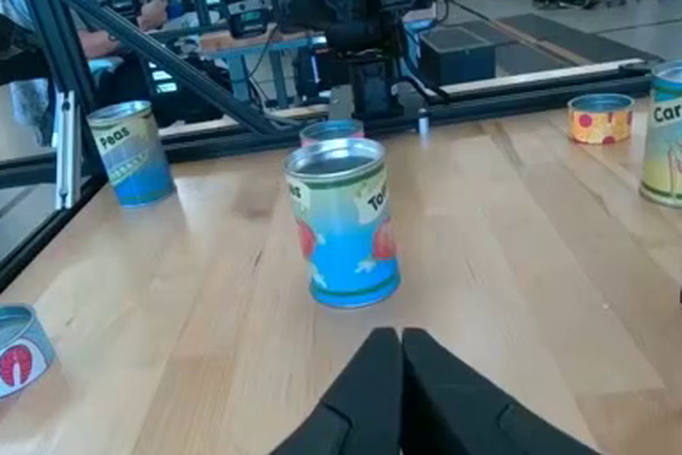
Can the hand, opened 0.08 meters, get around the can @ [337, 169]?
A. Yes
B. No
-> A
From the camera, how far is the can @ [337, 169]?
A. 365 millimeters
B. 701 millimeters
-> A
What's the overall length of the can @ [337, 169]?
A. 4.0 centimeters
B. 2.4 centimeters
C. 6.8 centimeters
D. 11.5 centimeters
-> D
